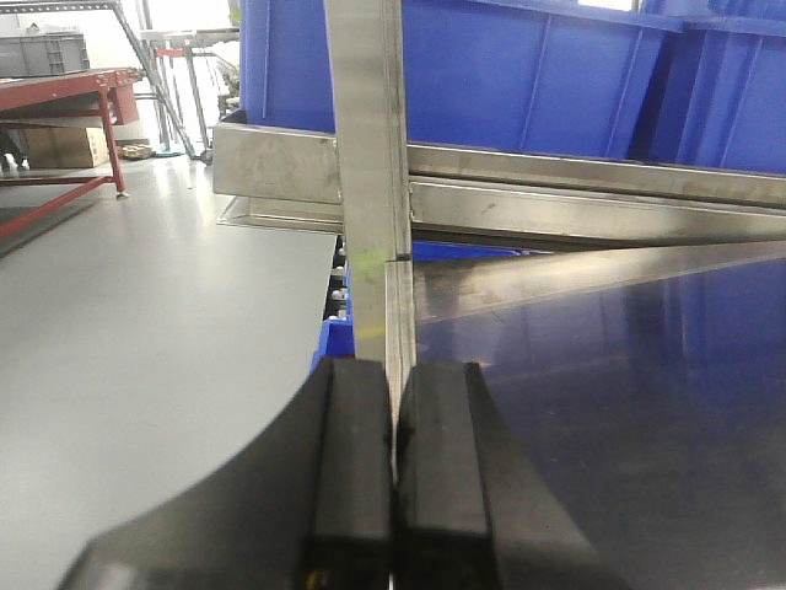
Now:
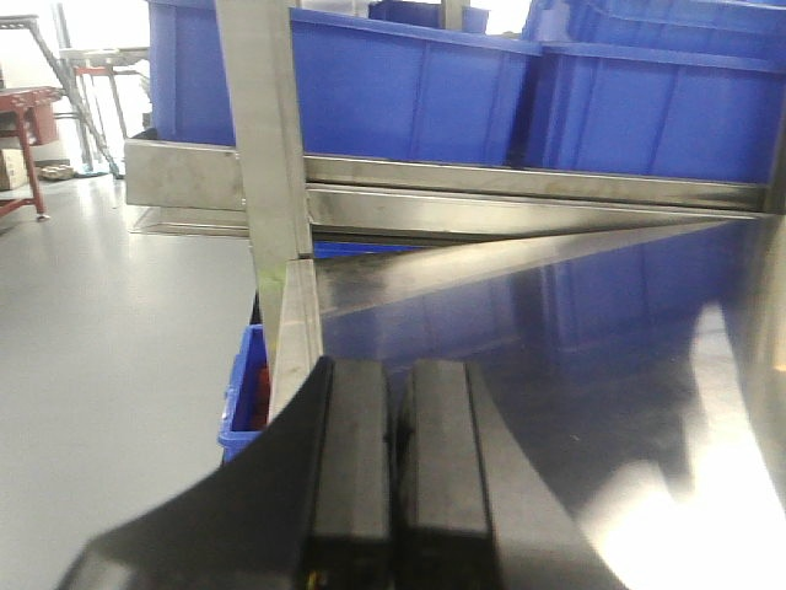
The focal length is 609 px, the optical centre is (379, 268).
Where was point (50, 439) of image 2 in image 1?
[125, 418]
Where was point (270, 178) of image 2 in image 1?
[371, 170]
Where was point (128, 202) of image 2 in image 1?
[216, 190]
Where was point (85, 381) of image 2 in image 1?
[159, 361]
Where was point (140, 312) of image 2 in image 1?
[212, 294]
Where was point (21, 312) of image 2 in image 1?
[100, 289]
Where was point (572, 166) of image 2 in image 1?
[715, 162]
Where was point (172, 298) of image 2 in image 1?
[243, 281]
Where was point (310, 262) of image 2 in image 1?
[408, 264]
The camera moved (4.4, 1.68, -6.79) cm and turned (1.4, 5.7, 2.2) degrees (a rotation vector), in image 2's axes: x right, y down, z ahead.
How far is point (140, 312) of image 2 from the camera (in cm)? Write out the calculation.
Same point in image 1: (212, 294)
Lens distortion: small
With the camera's turn undone = (212, 294) rotated by (-1.4, -5.7, -2.2) degrees = (146, 318)
Disparity in x = 146 - 140 = 6 px, too small to triangulate
Estimated depth ≈ 218.2 cm
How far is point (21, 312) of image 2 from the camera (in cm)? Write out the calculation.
Same point in image 1: (100, 289)
Lens distortion: small
With the camera's turn undone = (100, 289) rotated by (-1.4, -5.7, -2.2) degrees = (24, 318)
Disparity in y = 318 - 312 = 6 px, too small to triangulate
Estimated depth ≈ 223.3 cm
